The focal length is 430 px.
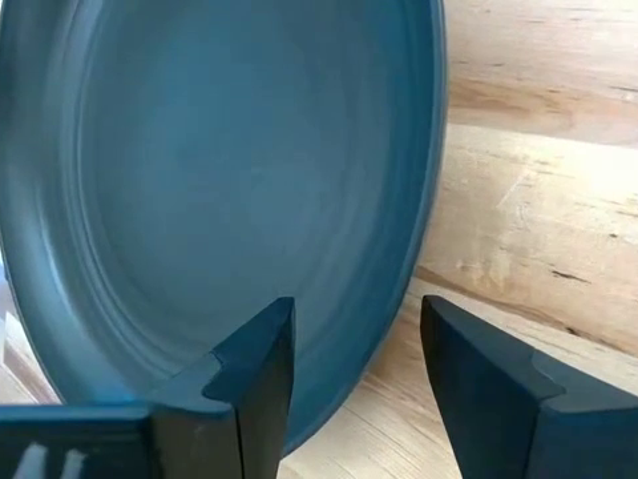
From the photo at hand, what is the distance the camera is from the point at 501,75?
0.117 m

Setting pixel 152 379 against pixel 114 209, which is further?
pixel 114 209

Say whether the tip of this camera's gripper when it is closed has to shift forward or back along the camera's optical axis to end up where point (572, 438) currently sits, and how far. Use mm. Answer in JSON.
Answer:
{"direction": "back", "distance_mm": 58}

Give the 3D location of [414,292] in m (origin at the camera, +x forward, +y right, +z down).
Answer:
(0.135, 0.030, 0.016)

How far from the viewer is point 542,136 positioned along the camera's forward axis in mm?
112

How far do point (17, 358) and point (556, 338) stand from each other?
364mm

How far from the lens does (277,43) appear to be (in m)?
0.155

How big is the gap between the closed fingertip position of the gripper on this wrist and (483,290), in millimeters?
38

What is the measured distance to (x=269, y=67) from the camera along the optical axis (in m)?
0.158

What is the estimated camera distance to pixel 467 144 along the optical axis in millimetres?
124

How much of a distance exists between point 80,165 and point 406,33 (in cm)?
18.3

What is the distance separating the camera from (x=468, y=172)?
124 mm

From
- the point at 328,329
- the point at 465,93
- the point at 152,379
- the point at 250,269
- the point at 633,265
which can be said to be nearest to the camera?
the point at 633,265

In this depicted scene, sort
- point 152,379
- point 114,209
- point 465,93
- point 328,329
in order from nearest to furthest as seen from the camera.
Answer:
point 465,93 < point 328,329 < point 152,379 < point 114,209

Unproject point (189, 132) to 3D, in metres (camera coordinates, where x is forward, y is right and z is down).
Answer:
(0.184, -0.055, -0.045)

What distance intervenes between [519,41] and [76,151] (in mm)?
215

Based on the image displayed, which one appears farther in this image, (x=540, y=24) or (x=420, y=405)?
(x=420, y=405)

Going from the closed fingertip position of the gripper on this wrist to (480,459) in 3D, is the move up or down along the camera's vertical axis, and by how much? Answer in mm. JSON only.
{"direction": "down", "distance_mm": 19}

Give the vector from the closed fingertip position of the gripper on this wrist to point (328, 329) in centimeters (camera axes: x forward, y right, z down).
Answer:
(3.7, -0.9, 1.1)

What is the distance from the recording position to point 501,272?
119mm

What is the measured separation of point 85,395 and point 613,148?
8.87 inches

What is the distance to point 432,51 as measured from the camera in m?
0.118

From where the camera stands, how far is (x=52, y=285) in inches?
8.81

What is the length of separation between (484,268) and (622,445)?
81 millimetres

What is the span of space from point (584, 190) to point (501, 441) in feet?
0.231

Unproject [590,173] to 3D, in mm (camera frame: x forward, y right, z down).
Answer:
(106, 68, -16)

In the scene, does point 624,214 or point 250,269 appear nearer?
point 624,214
